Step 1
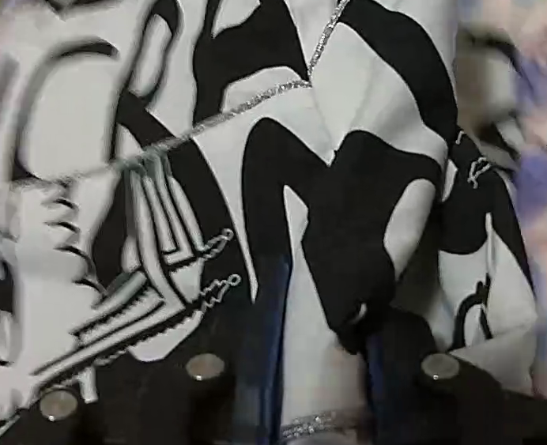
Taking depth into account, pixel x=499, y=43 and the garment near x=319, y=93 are 5.8 inches apart.
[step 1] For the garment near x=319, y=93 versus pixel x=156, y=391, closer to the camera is pixel x=156, y=391.
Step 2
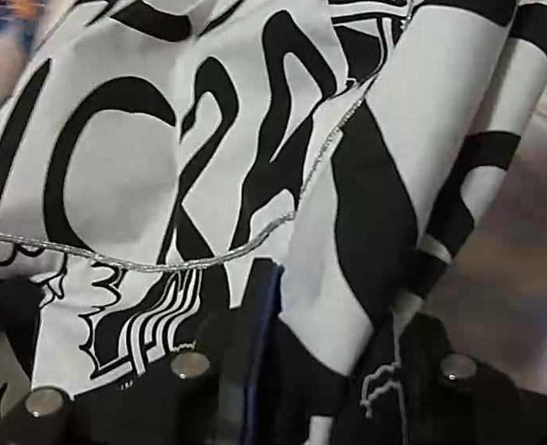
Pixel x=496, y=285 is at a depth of 9.3 inches.
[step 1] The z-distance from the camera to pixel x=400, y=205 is 4.4 inches.
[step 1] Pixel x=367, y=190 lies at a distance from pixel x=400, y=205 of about 0.3 inches.
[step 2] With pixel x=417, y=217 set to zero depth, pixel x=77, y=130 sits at 4.6 inches.
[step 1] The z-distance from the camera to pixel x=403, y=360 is 3.2 inches.
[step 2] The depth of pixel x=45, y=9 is 36.5 inches.
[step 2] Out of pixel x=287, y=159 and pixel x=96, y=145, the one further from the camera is pixel x=96, y=145.
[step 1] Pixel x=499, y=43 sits 9.0 inches from the camera.
